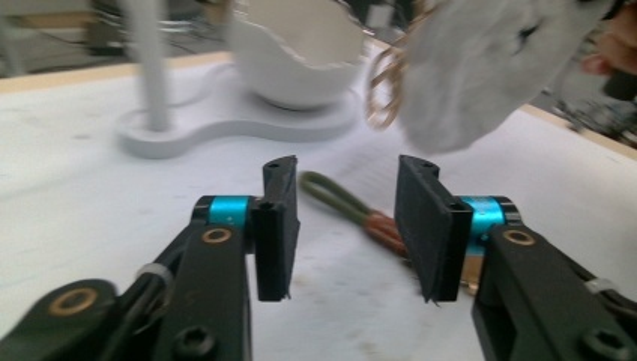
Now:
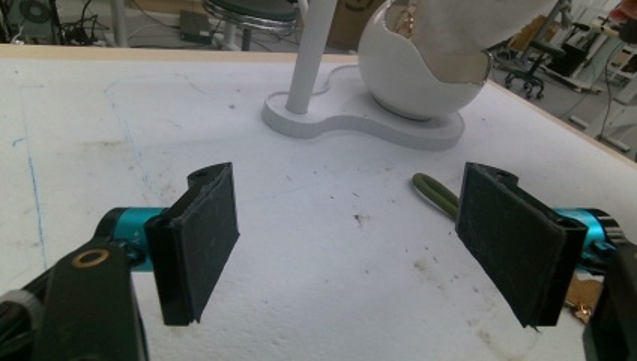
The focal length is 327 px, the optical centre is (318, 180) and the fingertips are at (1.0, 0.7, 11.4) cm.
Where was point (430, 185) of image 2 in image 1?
[316, 182]
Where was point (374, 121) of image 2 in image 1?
[254, 121]
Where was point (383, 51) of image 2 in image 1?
[249, 44]
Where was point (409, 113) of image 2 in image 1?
[295, 105]
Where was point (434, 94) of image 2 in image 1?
[312, 81]
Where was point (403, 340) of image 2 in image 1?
out of view
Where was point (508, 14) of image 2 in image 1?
out of view
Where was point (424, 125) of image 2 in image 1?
[313, 115]
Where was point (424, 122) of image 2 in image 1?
[314, 112]
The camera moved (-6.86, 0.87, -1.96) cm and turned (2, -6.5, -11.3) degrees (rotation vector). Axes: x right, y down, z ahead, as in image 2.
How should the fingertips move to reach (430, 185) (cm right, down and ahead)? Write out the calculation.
In image 1: (316, 182)
Lens distortion: small
Corrected for the turn = (316, 182) rotated by (-2, 6.5, 11.3) degrees = (352, 197)
Parallax in x = 352 - 430 = -78 px
Pixels from centre = 352 - 318 = 34 px
Depth = (focal length * move right - pixels from centre * move ahead) / parallax = (327 * (-6.86) - 34 * (-1.96)) / (-78) = (-2243.22 - (-66.64)) / (-78) = -2176.58 / (-78) = 27.9 cm
Right of the camera = (x - centre x) * depth / focal length = (430 - 318) * 27.9 / 327 = 9.6 cm
Down from the camera = (y - centre y) * depth / focal length = (185 - 180) * 27.9 / 327 = 0.4 cm
From the fingertips = (right, down, depth) - fingertips = (9.6, 0.4, 27.9) - (1.0, 0.7, 11.4) = (8.6, -0.3, 16.5) cm
Would the fingertips close on that exact spot? no
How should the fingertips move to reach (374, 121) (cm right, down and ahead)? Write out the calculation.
In image 1: (254, 121)
Lens distortion: small
Corrected for the turn = (254, 121) rotated by (-2, 6.5, 11.3) degrees = (303, 126)
Parallax in x = 303 - 374 = -71 px
Pixels from centre = 303 - 318 = -15 px
Depth = (focal length * move right - pixels from centre * move ahead) / parallax = (327 * (-6.86) - (-15) * (-1.96)) / (-71) = (-2243.22 - 29.4) / (-71) = -2272.62 / (-71) = 32.0 cm
Right of the camera = (x - centre x) * depth / focal length = (374 - 318) * 32.0 / 327 = 5.5 cm
Down from the camera = (y - centre y) * depth / focal length = (121 - 180) * 32.0 / 327 = -5.8 cm
From the fingertips = (right, down, depth) - fingertips = (5.5, -5.8, 32.0) - (1.0, 0.7, 11.4) = (4.5, -6.5, 20.6) cm
Would the fingertips close on that exact spot? no
